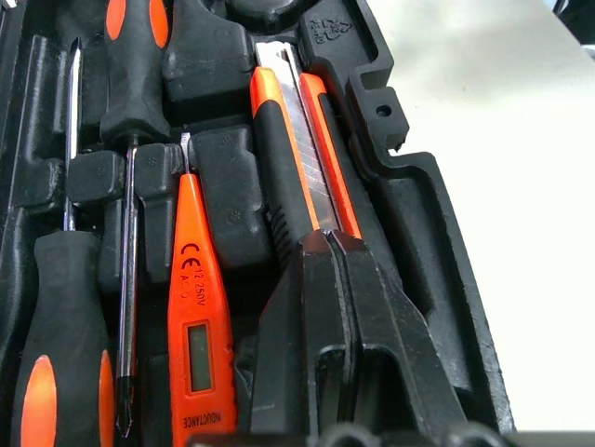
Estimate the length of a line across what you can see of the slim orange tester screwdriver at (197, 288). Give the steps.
True span ≈ 1.5 cm
Edge pixels: (170, 290), (223, 288)
Span in pixels = sqrt((223 - 170)^2 + (290 - 288)^2) = 53 px
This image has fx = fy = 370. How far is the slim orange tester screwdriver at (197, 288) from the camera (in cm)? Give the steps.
Distance = focal length * true span / span in pixels = 370 * 1.5 / 53 = 10.5 cm
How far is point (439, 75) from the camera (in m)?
0.155
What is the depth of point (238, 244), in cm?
11.2
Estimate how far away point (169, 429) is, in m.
0.097
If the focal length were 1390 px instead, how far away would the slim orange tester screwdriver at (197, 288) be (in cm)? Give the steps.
Distance = focal length * true span / span in pixels = 1390 * 1.5 / 53 = 39.3 cm
